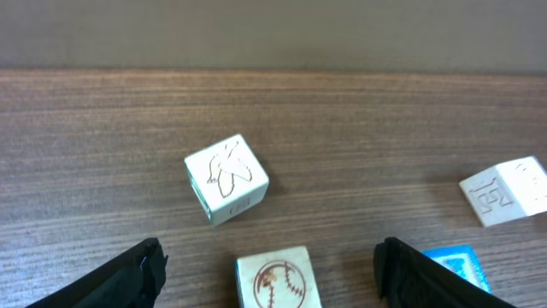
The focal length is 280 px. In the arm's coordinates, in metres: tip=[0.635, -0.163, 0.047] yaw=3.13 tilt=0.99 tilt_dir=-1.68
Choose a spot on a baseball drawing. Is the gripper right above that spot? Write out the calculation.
Baseball drawing: at (275, 280)
Spot straight below the gripper: (263, 263)
Error right in the image ≈ 0.006 m
Error up in the image ≈ -0.007 m
Image right, in the arm's axes = (cos(yaw), sin(yaw)) = (cos(3.13), sin(3.13)) = (-1.000, 0.012)
Image up, in the arm's axes = (-sin(yaw), cos(yaw)) = (-0.012, -1.000)
Move = error right × image right + error up × image up = 0.006 × (-1.000, 0.012) + (-0.007) × (-0.012, -1.000) = (-0.006, 0.007) m
Target = tip + move = (0.635, -0.163) + (-0.006, 0.007) = (0.629, -0.156) m
Length of the move = √((-0.006)² + 0.007²) = 0.009 m
Lined up (within 0.02 m)? 0.009 < 0.02, so yes
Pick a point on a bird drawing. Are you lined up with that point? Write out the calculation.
Bird drawing: at (227, 178)
Spot straight below the gripper: (263, 263)
Error right in the image ≈ -0.017 m
Error up in the image ≈ 0.037 m
Image right, in the arm's axes = (cos(yaw), sin(yaw)) = (cos(3.13), sin(3.13)) = (-1.000, 0.012)
Image up, in the arm's axes = (-sin(yaw), cos(yaw)) = (-0.012, -1.000)
Move = error right × image right + error up × image up = -0.017 × (-1.000, 0.012) + 0.037 × (-0.012, -1.000) = (0.017, -0.037) m
Target = tip + move = (0.635, -0.163) + (0.017, -0.037) = (0.652, -0.200) m
Length of the move = √(0.017² + (-0.037)²) = 0.041 m
Lined up (within 0.02 m)? 0.041 ≥ 0.02, so no
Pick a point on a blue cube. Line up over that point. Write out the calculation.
Blue cube: at (458, 262)
Spot straight below the gripper: (263, 263)
Error right in the image ≈ 0.091 m
Error up in the image ≈ 0.003 m
Image right, in the arm's axes = (cos(yaw), sin(yaw)) = (cos(3.13), sin(3.13)) = (-1.000, 0.012)
Image up, in the arm's axes = (-sin(yaw), cos(yaw)) = (-0.012, -1.000)
Move = error right × image right + error up × image up = 0.091 × (-1.000, 0.012) + 0.003 × (-0.012, -1.000) = (-0.091, -0.002) m
Target = tip + move = (0.635, -0.163) + (-0.091, -0.002) = (0.544, -0.165) m
Length of the move = √((-0.091)² + (-0.002)²) = 0.091 m
Already lined up (within 0.02 m)? 0.091 ≥ 0.02, so no
